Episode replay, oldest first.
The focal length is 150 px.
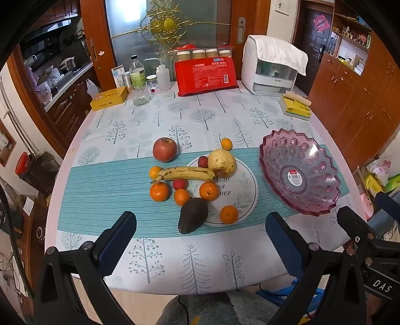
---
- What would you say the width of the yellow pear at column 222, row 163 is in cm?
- 6.7 cm
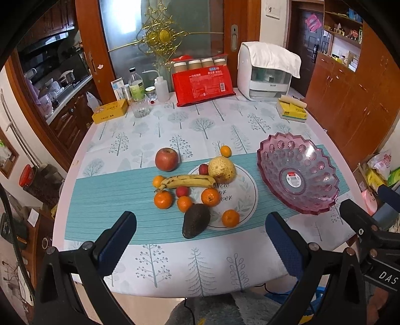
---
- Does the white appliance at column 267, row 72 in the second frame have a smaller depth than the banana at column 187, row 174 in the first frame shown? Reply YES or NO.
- NO
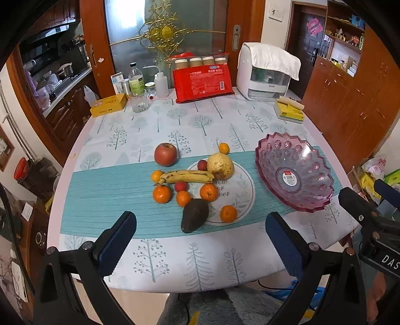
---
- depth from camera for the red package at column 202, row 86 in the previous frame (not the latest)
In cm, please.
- 60.7 cm
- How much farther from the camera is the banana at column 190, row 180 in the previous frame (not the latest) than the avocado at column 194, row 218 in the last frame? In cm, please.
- 7.8 cm
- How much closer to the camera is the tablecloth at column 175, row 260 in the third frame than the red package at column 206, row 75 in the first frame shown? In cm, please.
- 27.3 cm
